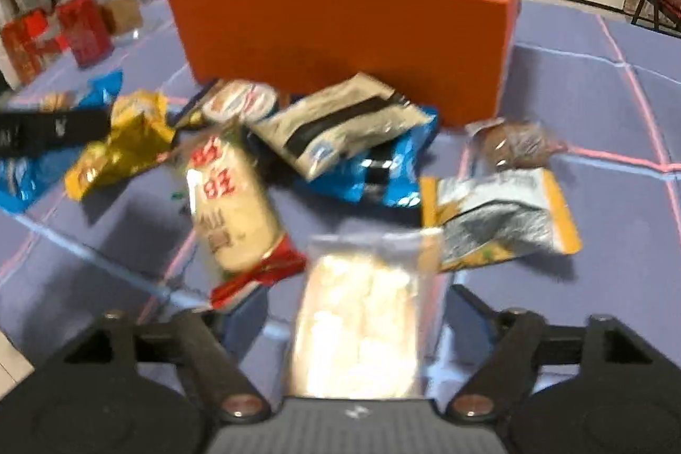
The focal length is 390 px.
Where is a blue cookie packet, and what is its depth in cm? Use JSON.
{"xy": [381, 174], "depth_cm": 21.9}
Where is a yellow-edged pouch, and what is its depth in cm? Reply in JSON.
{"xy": [507, 214], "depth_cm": 18.6}
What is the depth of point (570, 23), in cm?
40.3
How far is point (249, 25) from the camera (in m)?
0.275
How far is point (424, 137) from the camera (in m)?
0.243
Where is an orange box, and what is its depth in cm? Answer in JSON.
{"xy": [422, 15], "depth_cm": 21.8}
